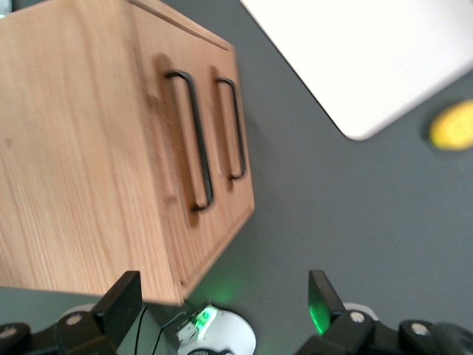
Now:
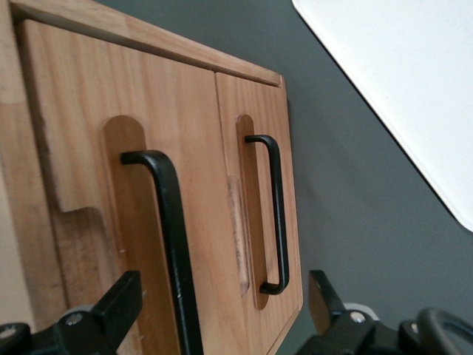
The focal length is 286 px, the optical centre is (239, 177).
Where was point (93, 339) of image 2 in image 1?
on the gripper
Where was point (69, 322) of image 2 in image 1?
on the gripper
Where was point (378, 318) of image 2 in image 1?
[302, 206]
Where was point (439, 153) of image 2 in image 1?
[330, 92]
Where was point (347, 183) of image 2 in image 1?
[278, 117]
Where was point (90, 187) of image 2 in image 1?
[153, 86]
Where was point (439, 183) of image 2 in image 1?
[331, 111]
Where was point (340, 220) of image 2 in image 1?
[275, 144]
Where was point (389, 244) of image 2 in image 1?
[306, 155]
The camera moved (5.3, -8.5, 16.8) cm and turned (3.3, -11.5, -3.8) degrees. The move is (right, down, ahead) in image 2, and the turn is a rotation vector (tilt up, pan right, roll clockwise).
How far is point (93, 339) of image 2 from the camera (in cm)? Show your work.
Match in image 1: it moves with the camera, so can't triangulate
Depth by eye ~ 8.5 cm
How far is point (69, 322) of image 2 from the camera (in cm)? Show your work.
Match in image 1: it moves with the camera, so can't triangulate
Depth by eye ~ 9.7 cm
